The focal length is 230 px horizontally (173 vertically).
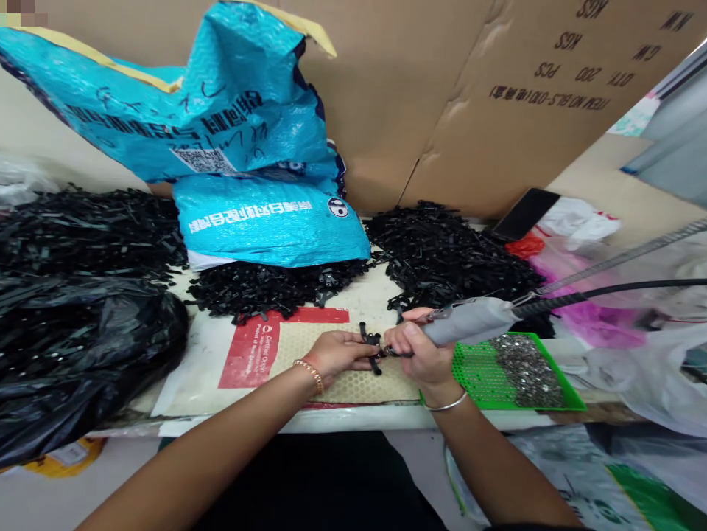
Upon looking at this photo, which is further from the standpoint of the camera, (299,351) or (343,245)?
(343,245)

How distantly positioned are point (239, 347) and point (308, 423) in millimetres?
177

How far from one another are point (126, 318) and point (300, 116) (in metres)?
0.418

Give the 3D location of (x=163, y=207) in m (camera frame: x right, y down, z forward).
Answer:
(-0.441, -0.179, 0.497)

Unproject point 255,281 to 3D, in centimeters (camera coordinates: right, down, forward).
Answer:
(-17.9, 3.9, 40.9)

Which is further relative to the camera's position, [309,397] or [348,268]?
[348,268]

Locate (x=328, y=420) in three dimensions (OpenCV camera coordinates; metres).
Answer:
(-0.036, 0.288, 0.327)

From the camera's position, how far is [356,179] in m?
0.565

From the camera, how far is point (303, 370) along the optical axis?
28.1 centimetres

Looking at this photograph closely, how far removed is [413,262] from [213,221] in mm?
430

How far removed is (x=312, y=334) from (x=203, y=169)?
392 mm

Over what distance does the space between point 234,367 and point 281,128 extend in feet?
1.595

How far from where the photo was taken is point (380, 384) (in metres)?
0.360

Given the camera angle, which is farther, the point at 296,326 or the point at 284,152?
the point at 296,326

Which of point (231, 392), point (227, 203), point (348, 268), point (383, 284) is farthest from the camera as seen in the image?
point (383, 284)

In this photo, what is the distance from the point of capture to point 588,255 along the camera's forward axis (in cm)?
54.7

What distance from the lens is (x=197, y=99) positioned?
0.227 m

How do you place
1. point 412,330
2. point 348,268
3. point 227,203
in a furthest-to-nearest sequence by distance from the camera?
point 348,268 → point 227,203 → point 412,330

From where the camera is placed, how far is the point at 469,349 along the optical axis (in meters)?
0.447

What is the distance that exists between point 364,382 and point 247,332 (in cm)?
22.3

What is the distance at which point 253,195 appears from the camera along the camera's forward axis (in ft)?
1.271

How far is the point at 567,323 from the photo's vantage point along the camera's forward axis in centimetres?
48.5

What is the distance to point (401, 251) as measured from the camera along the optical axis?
1.926 feet
